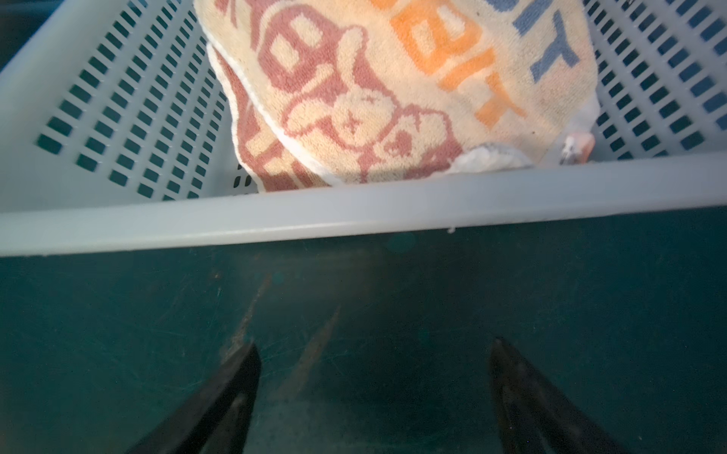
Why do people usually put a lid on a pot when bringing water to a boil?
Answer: A lid traps heat, so the water boils faster.
Between the surface at (349,196) and the surface at (415,158), how much farther out is the latter in millimeters?
Answer: It's 60 mm farther away.
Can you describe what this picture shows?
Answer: A cream towel with reddish-brown, orange and blue designs lies in a white perforated basket on a dark green surface, with two dark gripper fingers in the foreground.
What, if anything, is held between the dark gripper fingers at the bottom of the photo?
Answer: nothing
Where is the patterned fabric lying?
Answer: in the white plastic basket
